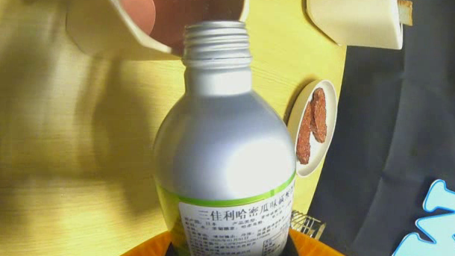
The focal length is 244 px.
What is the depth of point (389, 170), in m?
0.58
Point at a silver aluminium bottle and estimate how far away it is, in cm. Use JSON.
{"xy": [225, 156], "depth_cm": 8.1}
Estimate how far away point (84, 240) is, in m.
0.20
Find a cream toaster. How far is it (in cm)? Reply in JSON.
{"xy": [357, 6], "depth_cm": 30.4}
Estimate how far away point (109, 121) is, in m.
0.20
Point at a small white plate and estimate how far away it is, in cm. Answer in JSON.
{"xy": [312, 126], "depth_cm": 45.1}
